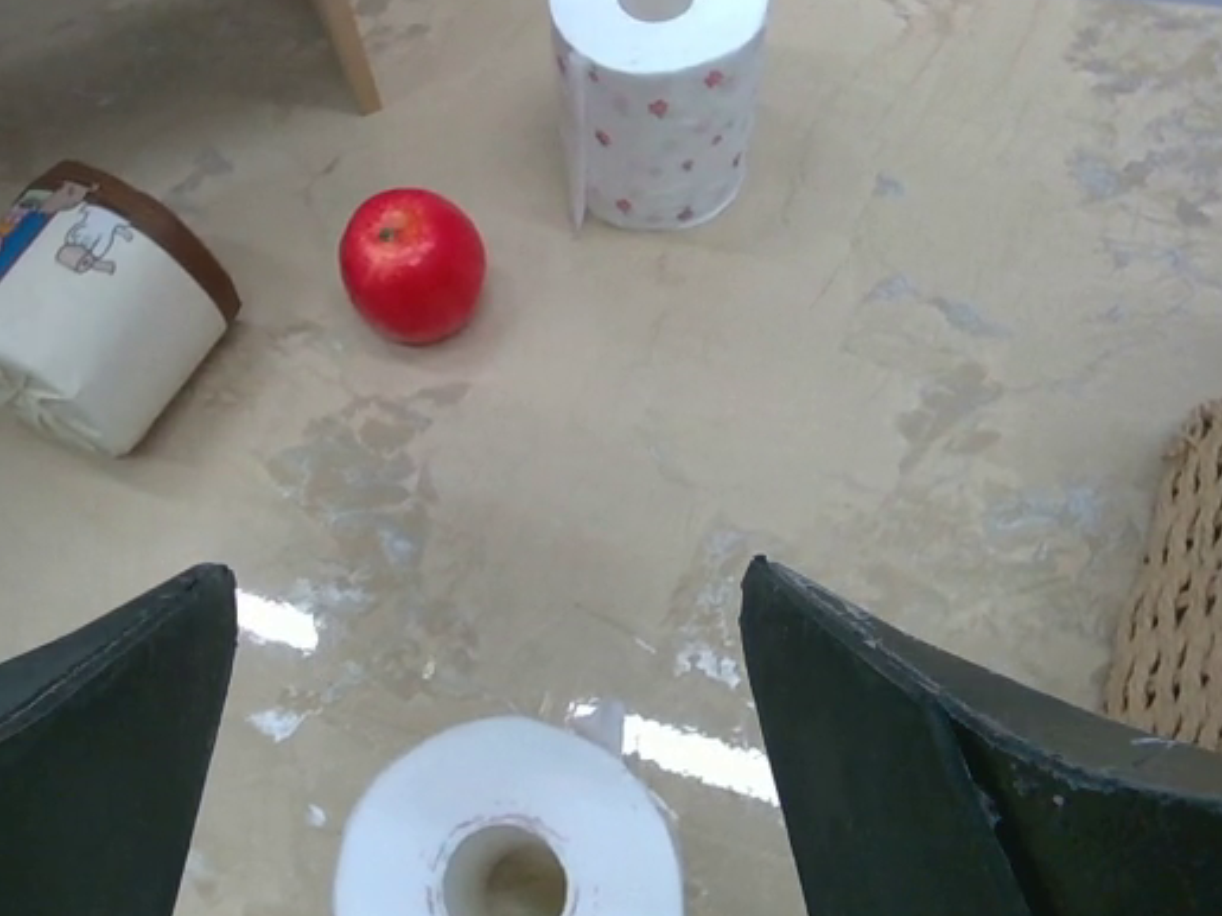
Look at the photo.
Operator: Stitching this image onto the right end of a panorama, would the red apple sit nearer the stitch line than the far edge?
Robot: yes
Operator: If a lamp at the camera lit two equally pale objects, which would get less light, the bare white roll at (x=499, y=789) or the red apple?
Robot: the red apple
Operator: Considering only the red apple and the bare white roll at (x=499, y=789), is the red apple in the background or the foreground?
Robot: the background
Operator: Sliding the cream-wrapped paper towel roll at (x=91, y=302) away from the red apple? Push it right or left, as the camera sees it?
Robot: left
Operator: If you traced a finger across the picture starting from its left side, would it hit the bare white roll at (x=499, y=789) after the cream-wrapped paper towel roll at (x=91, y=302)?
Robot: yes
